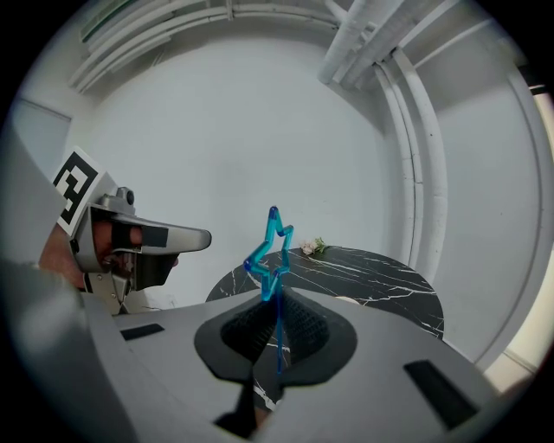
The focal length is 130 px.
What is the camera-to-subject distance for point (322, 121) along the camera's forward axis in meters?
0.799

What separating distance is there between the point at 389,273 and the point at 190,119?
1.473 meters

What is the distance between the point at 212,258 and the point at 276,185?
0.649 m

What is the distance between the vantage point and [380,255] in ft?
1.994

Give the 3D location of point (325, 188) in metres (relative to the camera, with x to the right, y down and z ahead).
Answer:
(0.322, -0.229, 0.857)

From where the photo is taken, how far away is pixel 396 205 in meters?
0.861

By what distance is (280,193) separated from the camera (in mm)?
828

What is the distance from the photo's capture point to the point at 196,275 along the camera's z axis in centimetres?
81.6

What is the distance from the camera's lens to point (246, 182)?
31.18 inches

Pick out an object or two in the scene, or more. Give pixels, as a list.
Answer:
- translucent blue star-topped plastic stick [280, 332]

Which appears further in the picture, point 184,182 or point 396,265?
point 184,182

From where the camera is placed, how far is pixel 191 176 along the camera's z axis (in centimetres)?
74.2

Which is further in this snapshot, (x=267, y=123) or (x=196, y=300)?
(x=196, y=300)

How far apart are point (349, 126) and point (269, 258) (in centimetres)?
114.2

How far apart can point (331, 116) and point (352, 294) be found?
3.738 feet

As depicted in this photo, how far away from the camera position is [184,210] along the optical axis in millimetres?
761

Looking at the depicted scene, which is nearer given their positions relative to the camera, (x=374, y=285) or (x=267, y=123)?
(x=374, y=285)

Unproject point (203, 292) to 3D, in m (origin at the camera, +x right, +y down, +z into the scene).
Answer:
(-0.563, 0.530, 0.834)
